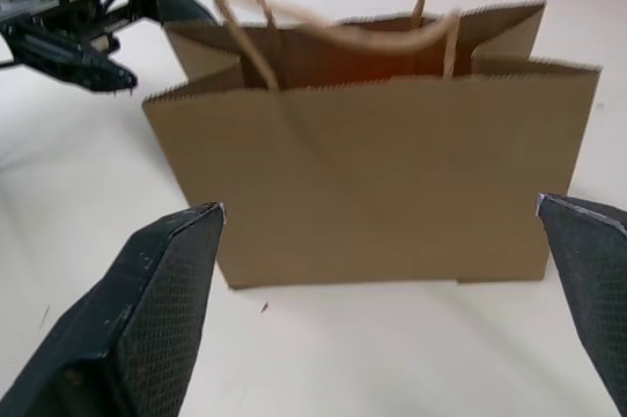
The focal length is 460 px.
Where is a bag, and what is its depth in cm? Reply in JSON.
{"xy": [399, 113], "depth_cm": 20.0}
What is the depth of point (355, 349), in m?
0.268
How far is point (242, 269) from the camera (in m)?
0.286
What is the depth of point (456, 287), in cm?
28.1
